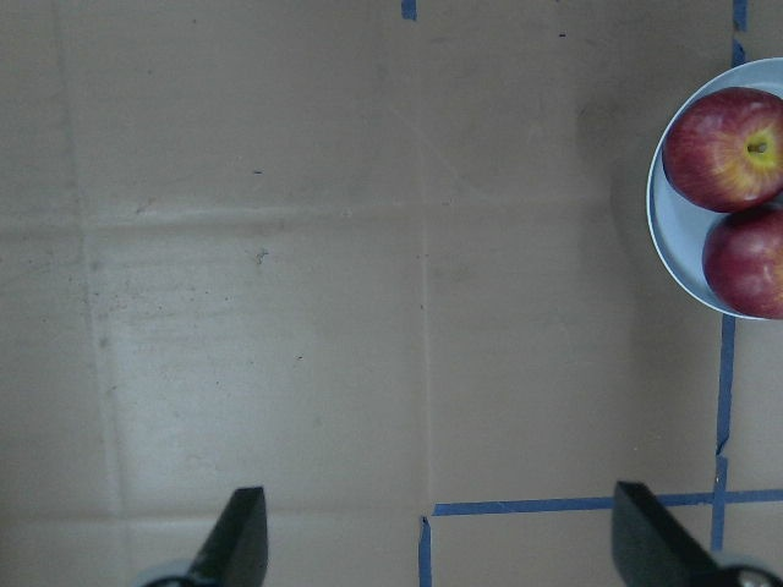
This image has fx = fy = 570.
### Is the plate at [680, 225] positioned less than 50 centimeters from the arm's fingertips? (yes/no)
yes

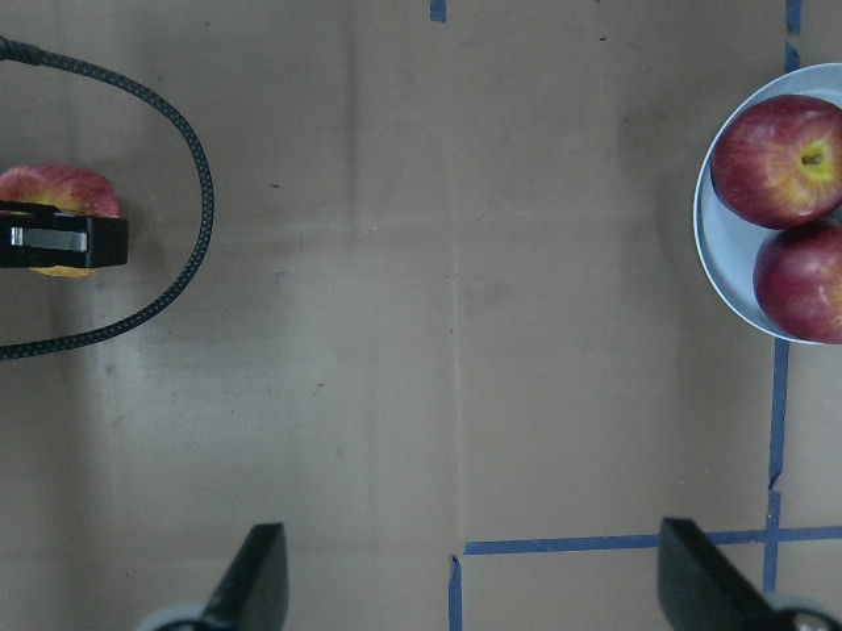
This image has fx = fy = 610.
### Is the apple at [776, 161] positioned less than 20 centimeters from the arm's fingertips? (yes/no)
no

